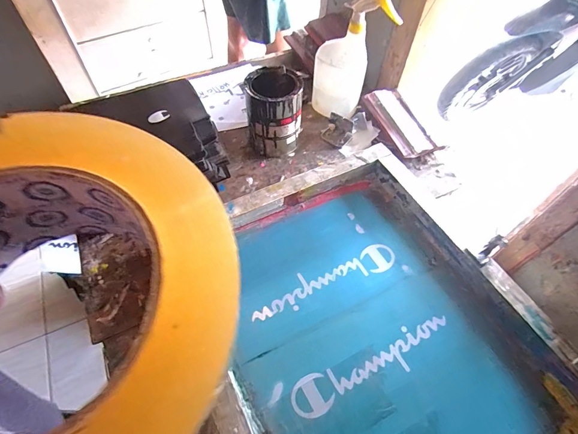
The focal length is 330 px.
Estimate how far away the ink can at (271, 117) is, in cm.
68.6
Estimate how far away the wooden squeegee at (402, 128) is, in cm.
73.9
